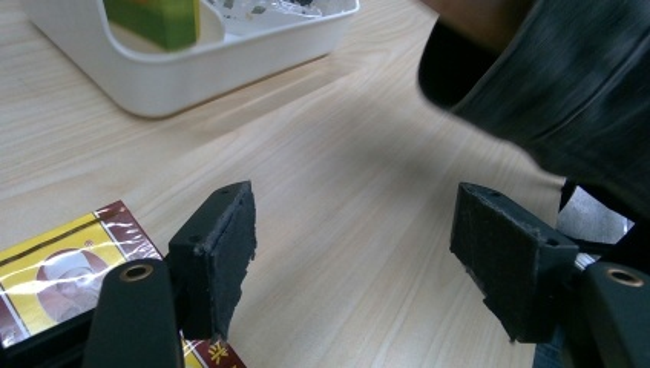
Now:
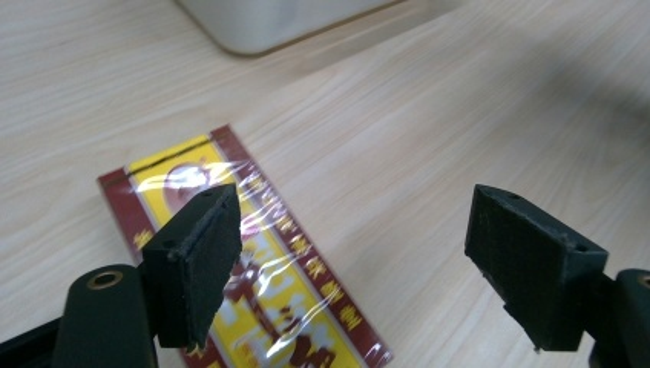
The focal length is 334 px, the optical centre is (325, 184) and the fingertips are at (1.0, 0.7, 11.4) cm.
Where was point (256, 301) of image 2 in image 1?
out of view
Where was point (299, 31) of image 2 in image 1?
[205, 94]
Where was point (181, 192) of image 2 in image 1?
[59, 287]
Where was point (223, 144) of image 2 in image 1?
[112, 222]
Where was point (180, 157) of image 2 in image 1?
[58, 242]
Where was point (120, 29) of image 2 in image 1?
out of view
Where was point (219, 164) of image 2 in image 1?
[108, 247]
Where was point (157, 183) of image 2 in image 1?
[28, 278]
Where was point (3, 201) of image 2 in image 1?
out of view
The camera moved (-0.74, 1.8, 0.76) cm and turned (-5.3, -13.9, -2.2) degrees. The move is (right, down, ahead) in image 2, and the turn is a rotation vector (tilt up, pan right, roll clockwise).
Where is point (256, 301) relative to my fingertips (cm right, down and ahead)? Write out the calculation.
Same point in image 1: out of view, so can't triangulate
Depth ≈ 11.9 cm
Right of the camera = (x - centre x) * depth / focal length = (256 - 325) * 11.9 / 334 = -2.5 cm
Down from the camera = (y - centre y) * depth / focal length = (301 - 184) * 11.9 / 334 = 4.2 cm
Offset = (right, down, depth) - fingertips = (-2.5, 4.2, 11.9) - (1.0, 0.7, 11.4) = (-3.5, 3.5, 0.5) cm
If I closed now, would that point be between the fingertips? no
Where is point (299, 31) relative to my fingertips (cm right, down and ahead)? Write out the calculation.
Same point in image 1: (205, 94)
Lens distortion: small
Corrected for the turn = (205, 94) rotated by (5.3, 13.9, 2.2) degrees = (293, 63)
Parallax in y = 63 - 31 = 32 px
Pixels from centre = 63 - 184 = -121 px
Depth = (focal length * move down - pixels from centre * move ahead) / parallax = (334 * 1.8 - (-121) * 0.76) / 32 = (601.2 - (-91.96)) / 32 = 693.16 / 32 = 21.7 cm
Right of the camera = (x - centre x) * depth / focal length = (299 - 325) * 21.7 / 334 = -1.7 cm
Down from the camera = (y - centre y) * depth / focal length = (31 - 184) * 21.7 / 334 = -9.9 cm
Offset = (right, down, depth) - fingertips = (-1.7, -9.9, 21.7) - (1.0, 0.7, 11.4) = (-2.7, -10.6, 10.3) cm
If I closed now, would that point be between the fingertips? no
